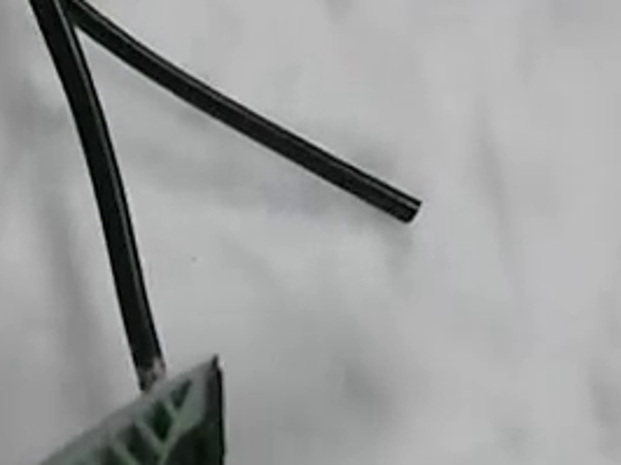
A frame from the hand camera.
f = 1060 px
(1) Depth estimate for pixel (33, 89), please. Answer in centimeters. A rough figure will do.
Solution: That's 17 centimeters.
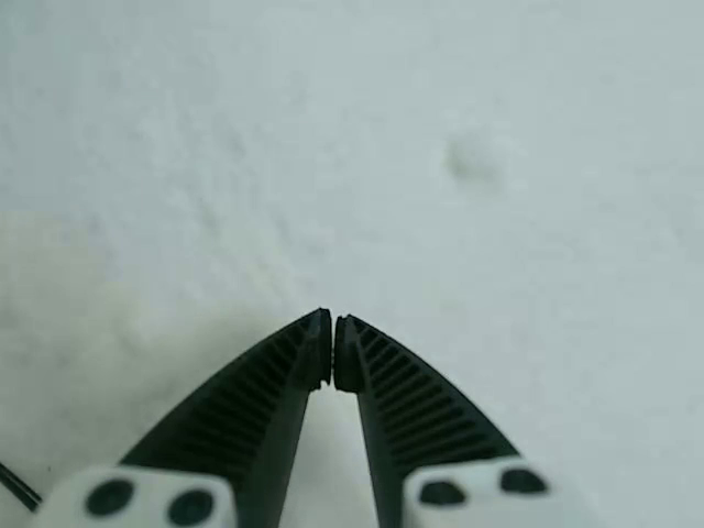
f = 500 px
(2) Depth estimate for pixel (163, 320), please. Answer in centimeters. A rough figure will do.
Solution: That's 17 centimeters.
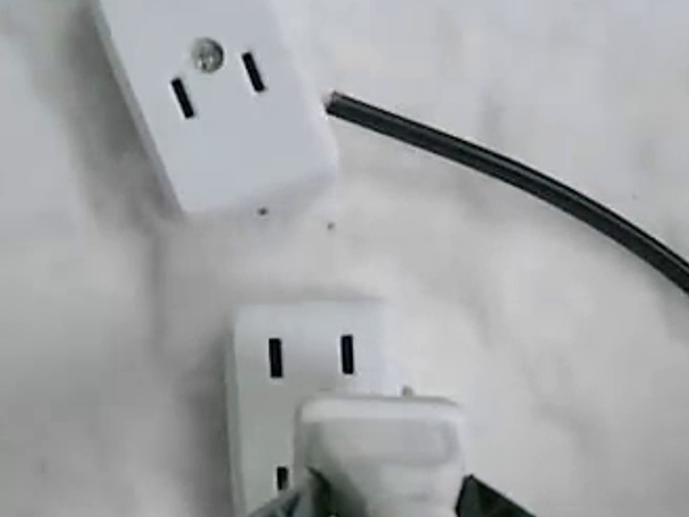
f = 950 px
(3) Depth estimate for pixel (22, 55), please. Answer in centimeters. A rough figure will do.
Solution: That's 17 centimeters.
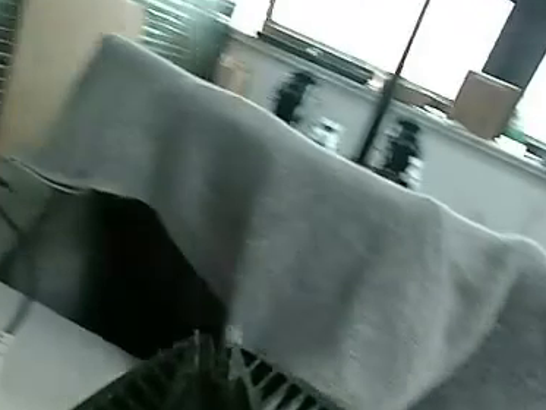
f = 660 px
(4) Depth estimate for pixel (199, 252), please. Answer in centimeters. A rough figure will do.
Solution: That's 54 centimeters.
